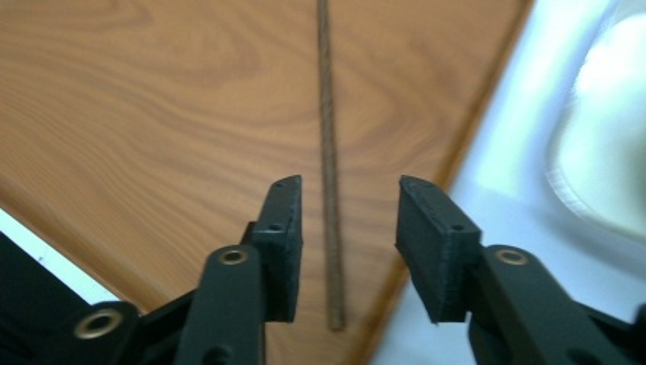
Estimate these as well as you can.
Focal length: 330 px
- Of the two, point x=249, y=34 and the chopstick @ x=328, y=152, which one is farther back? Return JSON.
- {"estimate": "point x=249, y=34"}
- Looking at this photo, what's the depth of point x=52, y=192? Use mm. Return JSON.
- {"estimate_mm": 181}
- Along the viewing direction, how far away is point x=631, y=117? Use mm. Return JSON.
- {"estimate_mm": 157}
- Estimate depth: point x=200, y=61. Use mm. Return JSON.
- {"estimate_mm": 206}
- How far does the camera sit from point x=133, y=110? Use mm. Return JSON.
- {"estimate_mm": 197}
- Between the chopstick @ x=328, y=152 and point x=588, y=283, what's the distance? Use mm. Return JSON.
- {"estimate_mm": 123}
- Report the point-to-point distance between point x=52, y=192 and point x=307, y=160. Use mm. Return JSON.
- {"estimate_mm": 143}
- I'm wondering how far point x=631, y=117 is from point x=200, y=61. Use mm. Return JSON.
- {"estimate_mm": 233}
